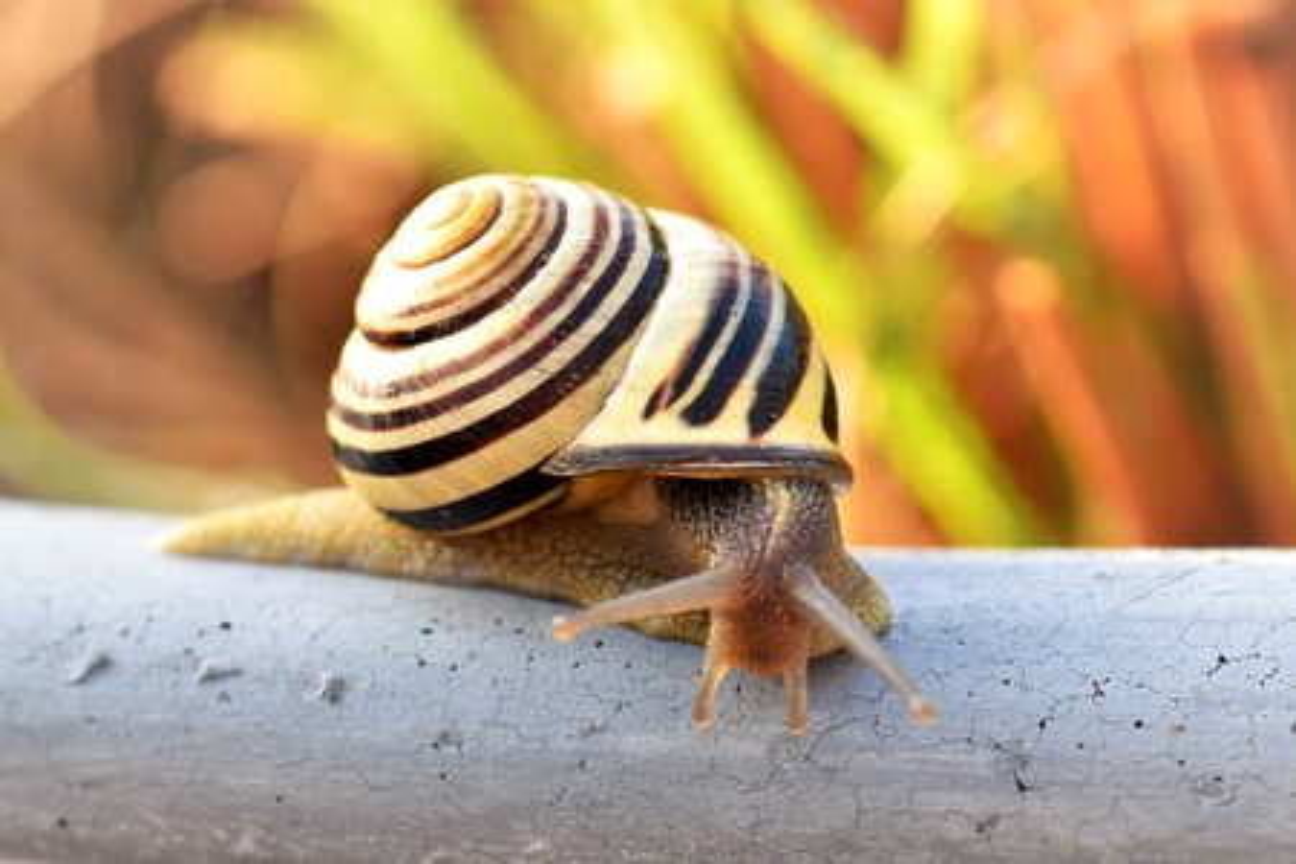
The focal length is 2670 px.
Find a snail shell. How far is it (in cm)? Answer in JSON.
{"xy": [565, 355], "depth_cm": 10.5}
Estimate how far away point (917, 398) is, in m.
0.15
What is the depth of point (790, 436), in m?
0.10
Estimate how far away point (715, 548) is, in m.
0.10
